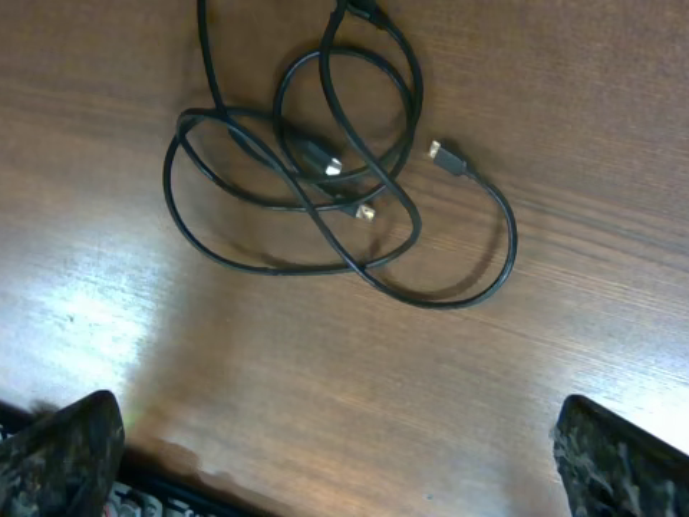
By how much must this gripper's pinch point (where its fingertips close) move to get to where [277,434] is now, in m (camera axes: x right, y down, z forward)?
(-0.058, 0.123, 0.320)

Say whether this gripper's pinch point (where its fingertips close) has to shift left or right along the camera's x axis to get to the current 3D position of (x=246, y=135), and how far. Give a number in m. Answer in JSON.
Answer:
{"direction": "left", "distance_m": 0.067}

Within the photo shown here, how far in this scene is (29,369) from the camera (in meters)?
0.478

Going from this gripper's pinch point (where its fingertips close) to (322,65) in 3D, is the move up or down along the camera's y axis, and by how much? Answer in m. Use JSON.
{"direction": "up", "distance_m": 0.159}

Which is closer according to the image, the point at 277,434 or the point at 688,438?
the point at 688,438

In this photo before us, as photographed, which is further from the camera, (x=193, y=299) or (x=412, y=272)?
(x=193, y=299)

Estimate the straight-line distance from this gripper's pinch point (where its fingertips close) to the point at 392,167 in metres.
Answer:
0.258

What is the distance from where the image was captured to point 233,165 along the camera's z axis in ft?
1.185

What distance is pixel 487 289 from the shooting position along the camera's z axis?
32.9 cm

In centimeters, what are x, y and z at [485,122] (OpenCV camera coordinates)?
(9.3, -8.9, 30.7)

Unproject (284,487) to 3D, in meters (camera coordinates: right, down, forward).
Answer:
(-0.055, 0.212, 0.429)

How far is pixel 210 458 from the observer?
44.4 cm

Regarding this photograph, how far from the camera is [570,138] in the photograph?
0.973 ft

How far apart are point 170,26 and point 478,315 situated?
315 mm

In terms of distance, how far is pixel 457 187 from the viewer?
0.322 m

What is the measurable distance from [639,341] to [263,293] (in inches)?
10.88

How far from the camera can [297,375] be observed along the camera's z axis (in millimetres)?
394

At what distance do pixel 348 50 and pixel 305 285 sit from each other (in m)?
0.175

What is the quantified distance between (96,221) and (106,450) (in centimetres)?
36.5

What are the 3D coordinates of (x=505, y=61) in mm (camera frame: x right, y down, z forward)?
(102, -125, 295)

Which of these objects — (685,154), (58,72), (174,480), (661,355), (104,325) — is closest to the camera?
(685,154)

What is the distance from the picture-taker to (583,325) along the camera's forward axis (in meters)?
0.323

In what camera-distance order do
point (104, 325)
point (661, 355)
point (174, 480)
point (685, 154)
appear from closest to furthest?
point (685, 154)
point (661, 355)
point (104, 325)
point (174, 480)

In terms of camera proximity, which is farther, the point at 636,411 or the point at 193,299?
the point at 193,299

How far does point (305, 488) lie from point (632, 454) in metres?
0.399

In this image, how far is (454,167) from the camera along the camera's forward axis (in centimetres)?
31.1

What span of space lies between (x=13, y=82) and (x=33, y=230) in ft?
0.430
